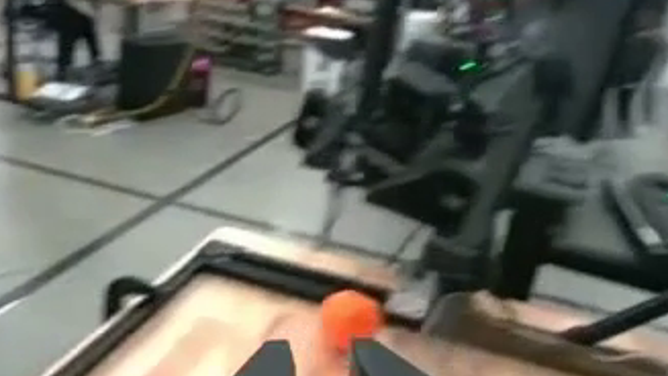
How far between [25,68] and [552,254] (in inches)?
162.29

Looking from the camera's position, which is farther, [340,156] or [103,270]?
[103,270]

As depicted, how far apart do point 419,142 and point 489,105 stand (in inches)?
6.84

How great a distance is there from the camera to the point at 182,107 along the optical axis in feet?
16.047

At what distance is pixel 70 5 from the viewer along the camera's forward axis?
173.47 inches

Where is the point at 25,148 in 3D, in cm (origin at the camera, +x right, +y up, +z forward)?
(-179.1, 23.6, 370.4)

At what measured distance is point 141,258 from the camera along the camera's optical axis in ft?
8.969

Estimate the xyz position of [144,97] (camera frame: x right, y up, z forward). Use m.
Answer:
(-1.324, 0.629, 4.554)

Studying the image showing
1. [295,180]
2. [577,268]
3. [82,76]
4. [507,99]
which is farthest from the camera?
[82,76]

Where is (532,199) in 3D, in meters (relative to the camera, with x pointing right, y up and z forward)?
(0.335, -0.022, 1.177)

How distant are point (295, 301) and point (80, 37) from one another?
4231mm

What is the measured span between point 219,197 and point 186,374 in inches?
111.35

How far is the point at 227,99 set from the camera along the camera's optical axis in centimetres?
541.5

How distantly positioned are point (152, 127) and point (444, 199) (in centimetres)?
417.1

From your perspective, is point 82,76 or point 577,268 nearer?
point 577,268

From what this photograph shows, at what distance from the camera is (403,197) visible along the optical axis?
0.580m

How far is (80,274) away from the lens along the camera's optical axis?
2512 millimetres

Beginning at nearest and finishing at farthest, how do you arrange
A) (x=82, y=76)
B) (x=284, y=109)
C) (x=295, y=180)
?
(x=295, y=180)
(x=82, y=76)
(x=284, y=109)

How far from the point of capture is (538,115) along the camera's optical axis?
90.7cm

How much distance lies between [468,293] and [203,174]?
3.054 meters

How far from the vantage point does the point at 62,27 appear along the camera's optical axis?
4.434 m

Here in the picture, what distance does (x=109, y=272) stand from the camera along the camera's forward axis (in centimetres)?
257.0

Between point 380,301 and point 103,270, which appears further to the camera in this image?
point 103,270
